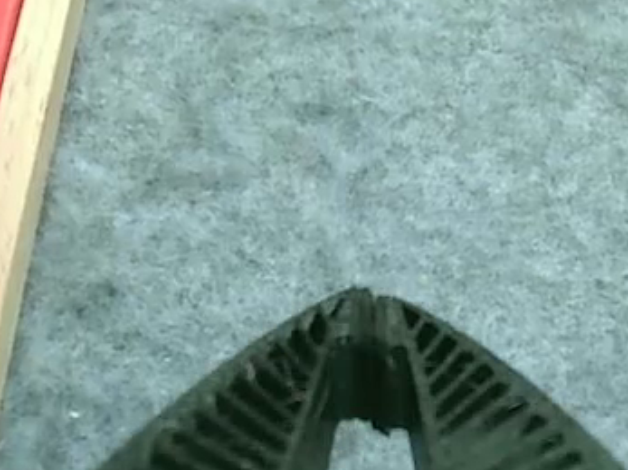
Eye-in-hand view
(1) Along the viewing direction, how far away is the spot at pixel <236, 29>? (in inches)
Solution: 7.4 inches
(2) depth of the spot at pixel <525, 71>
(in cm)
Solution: 18.5 centimetres
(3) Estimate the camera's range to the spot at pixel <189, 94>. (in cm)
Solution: 18.4 centimetres
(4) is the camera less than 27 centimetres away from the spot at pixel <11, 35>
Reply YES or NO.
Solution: YES
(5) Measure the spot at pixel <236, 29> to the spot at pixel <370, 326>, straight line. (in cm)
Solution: 9.5 centimetres
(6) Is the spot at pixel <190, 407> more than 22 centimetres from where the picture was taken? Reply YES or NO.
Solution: NO
